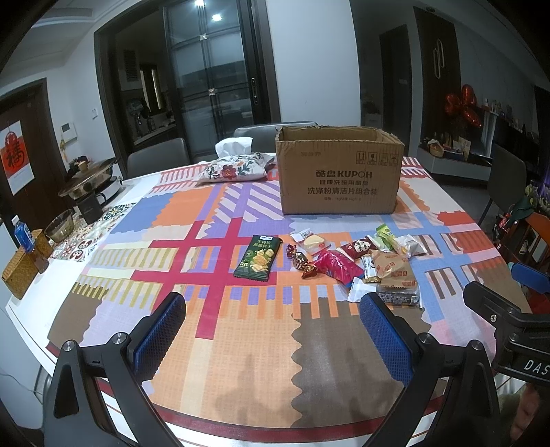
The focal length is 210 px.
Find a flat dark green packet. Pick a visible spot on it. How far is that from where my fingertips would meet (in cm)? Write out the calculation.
Where the fingertips would meet: at (272, 288), depth: about 13.1 cm
Flat dark green packet: at (258, 257), depth: about 32.2 cm
Forward = object depth - fingertip depth = 32.2 - 13.1 = 19.1 cm
Right of the fingertips: about -2.1 cm
Down from the fingertips: about 0.2 cm
Distance = sqrt(forward^2 + right^2 + down^2) = sqrt(19.1^2 + (-2.1)^2 + 0.2^2) = 19.2 cm
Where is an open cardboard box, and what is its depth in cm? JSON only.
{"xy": [338, 177], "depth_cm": 35.4}
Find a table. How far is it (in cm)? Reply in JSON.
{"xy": [240, 361], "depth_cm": 20.7}
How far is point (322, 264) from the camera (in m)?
0.285
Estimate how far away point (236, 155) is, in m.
0.591
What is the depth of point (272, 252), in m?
0.328
